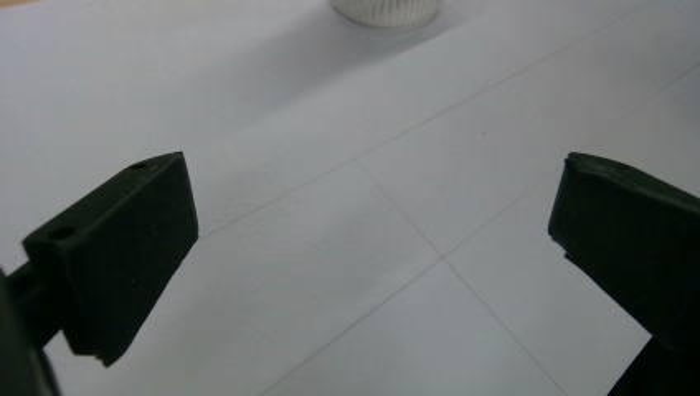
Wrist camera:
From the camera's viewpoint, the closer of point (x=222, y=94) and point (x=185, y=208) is point (x=185, y=208).
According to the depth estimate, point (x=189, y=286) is 8 inches from the camera.
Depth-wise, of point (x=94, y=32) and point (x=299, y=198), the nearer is point (x=299, y=198).
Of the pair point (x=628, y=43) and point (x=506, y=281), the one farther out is point (x=628, y=43).
